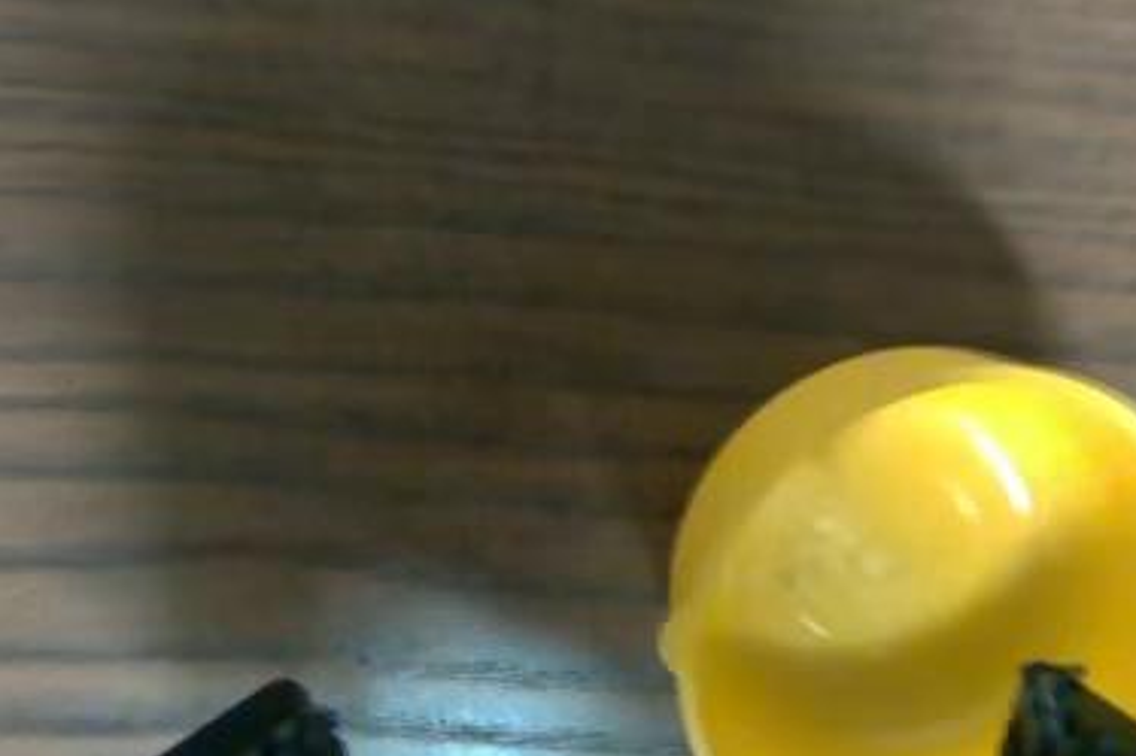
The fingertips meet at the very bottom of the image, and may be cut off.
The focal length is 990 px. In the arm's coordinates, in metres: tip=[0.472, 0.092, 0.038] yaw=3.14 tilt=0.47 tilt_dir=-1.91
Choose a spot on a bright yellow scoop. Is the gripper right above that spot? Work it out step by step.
Bright yellow scoop: pixel (955, 526)
Spot straight below the gripper: (621, 632)
Error right in the image ≈ 0.044 m
Error up in the image ≈ 0.016 m
Image right, in the arm's axes = (cos(yaw), sin(yaw)) = (cos(3.14), sin(3.14)) = (-1.000, 0.002)
Image up, in the arm's axes = (-sin(yaw), cos(yaw)) = (-0.002, -1.000)
Move = error right * image right + error up * image up = 0.044 * (-1.000, 0.002) + 0.016 * (-0.002, -1.000) = (-0.044, -0.016) m
Target = tip + move = (0.472, 0.092) + (-0.044, -0.016) = (0.428, 0.076) m
Length of the move = sqrt((-0.044)^2 + (-0.016)^2) = 0.047 m
Lined up (within 0.02 m)? 0.047 >= 0.02, so no
